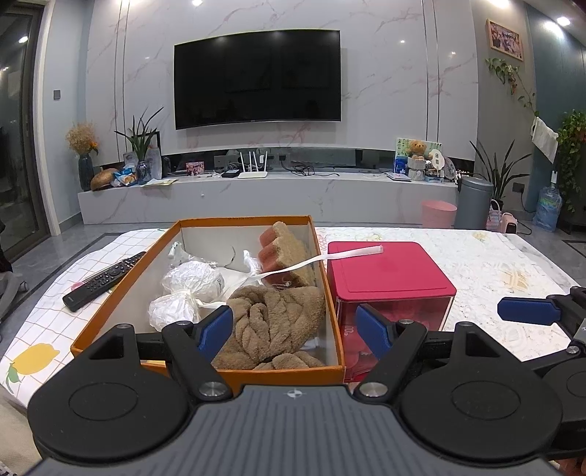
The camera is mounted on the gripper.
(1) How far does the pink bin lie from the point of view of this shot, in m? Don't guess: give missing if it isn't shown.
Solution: Its depth is about 1.37 metres.
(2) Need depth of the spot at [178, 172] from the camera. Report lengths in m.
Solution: About 1.94 metres from the camera.
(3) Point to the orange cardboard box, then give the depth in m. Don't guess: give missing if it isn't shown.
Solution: [124, 293], 0.25 metres
